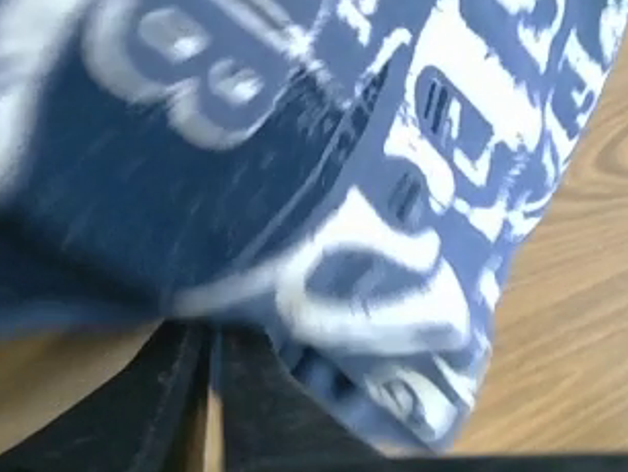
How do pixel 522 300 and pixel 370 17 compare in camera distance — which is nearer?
pixel 370 17

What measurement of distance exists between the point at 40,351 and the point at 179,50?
0.225ft

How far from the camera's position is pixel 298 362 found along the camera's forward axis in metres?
0.135

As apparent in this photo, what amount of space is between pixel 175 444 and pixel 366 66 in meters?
0.064

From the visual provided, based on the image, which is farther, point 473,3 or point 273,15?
point 473,3

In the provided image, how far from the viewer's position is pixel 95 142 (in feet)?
0.336

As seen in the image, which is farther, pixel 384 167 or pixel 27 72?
pixel 384 167

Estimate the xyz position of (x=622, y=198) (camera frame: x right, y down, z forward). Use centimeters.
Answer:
(9.0, -1.1, 24.4)

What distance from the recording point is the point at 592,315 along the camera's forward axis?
0.259 metres

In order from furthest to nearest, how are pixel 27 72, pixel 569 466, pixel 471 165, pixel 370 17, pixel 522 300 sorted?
pixel 522 300, pixel 471 165, pixel 370 17, pixel 27 72, pixel 569 466

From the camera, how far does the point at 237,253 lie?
11.8 centimetres

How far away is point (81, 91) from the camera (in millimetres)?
99

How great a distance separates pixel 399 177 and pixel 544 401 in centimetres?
15.5

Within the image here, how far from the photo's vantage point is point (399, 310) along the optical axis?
0.139 metres

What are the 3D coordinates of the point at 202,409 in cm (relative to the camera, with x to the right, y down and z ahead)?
(-1.3, 2.0, 9.4)

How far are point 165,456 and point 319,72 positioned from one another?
60mm

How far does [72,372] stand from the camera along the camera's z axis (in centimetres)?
14.8

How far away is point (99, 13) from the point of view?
0.315 ft

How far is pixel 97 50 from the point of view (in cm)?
9.8

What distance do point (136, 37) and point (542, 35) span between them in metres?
0.082

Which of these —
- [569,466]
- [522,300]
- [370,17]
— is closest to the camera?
[569,466]

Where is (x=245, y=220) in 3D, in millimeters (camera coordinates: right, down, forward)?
(-10, -2, 117)

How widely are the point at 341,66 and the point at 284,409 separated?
52mm
